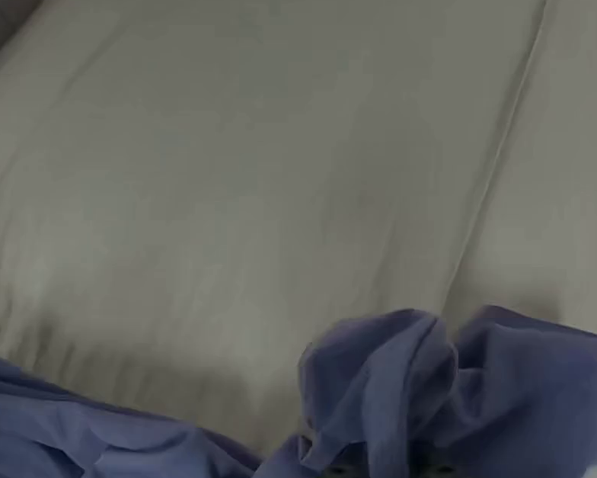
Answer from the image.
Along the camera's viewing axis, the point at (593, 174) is 0.203 m out.
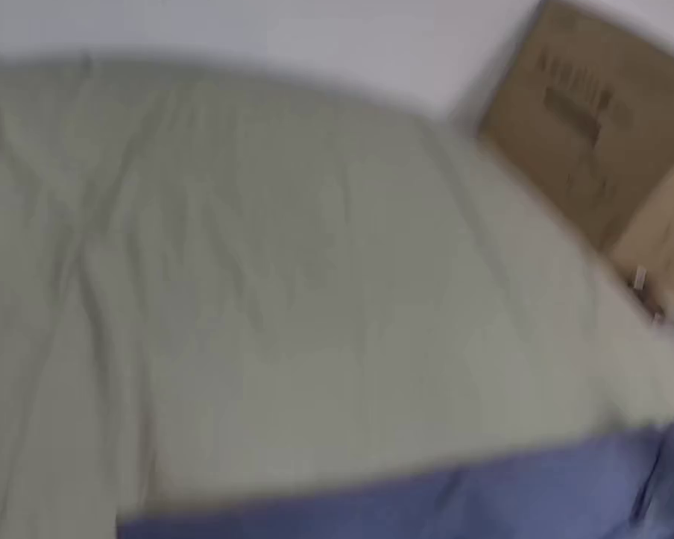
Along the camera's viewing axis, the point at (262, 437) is 0.267 m out.
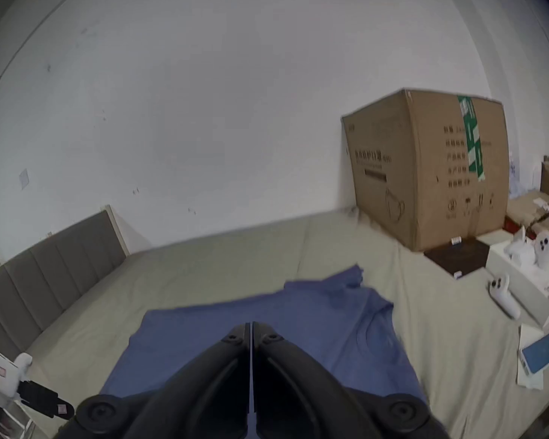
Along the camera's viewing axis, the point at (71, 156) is 1.026 m out.
